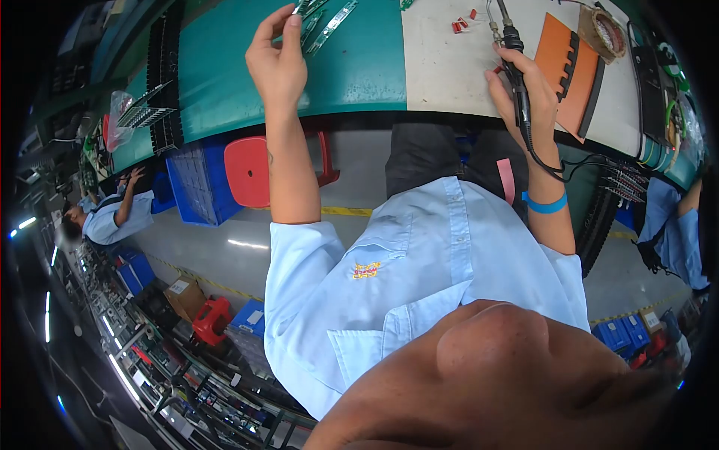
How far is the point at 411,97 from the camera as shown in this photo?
27.2 cm

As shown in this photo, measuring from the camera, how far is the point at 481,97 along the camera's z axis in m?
0.25

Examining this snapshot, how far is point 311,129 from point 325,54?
80.3 centimetres

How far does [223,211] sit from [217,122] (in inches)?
34.28

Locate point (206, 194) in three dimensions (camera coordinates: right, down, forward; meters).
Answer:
(-0.767, -0.133, 0.909)

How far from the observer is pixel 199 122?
36.1 cm

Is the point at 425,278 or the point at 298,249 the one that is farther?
the point at 298,249

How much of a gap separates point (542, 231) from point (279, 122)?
0.41 metres

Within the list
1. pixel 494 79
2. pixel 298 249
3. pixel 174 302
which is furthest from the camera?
pixel 174 302

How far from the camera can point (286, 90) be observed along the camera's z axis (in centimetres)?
21.4

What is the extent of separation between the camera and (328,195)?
47.65 inches

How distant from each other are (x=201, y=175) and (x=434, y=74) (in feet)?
3.59

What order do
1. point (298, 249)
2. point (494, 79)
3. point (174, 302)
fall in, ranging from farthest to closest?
point (174, 302)
point (298, 249)
point (494, 79)

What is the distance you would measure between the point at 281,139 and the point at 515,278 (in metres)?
0.34

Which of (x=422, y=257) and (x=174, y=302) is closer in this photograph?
(x=422, y=257)

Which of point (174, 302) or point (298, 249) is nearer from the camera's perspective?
point (298, 249)

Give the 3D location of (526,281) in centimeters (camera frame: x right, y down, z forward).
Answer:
(20.6, 7.6, 23.7)

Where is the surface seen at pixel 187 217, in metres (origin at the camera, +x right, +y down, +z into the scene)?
(-1.081, -0.027, 1.095)

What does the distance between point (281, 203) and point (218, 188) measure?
917 mm

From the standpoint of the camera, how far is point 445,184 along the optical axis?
40.1 centimetres

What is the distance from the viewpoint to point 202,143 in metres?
0.81

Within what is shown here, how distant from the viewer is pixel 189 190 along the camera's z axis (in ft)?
3.41

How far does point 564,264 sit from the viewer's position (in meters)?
0.25
